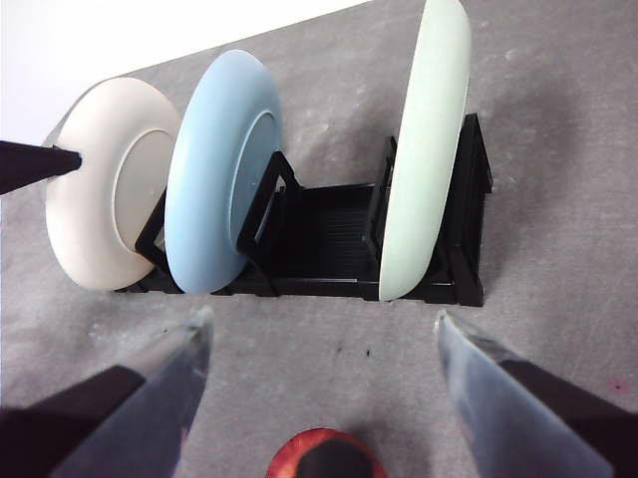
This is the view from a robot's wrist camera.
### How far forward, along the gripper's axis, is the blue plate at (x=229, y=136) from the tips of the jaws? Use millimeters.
186

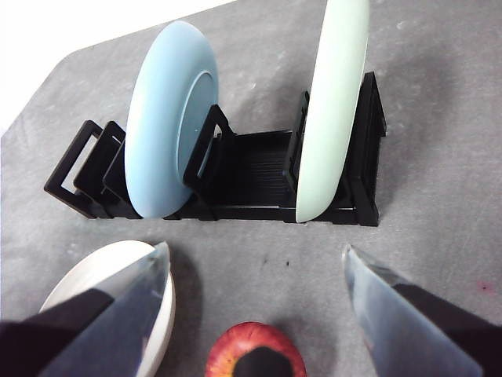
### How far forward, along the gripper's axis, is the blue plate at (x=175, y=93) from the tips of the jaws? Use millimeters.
184

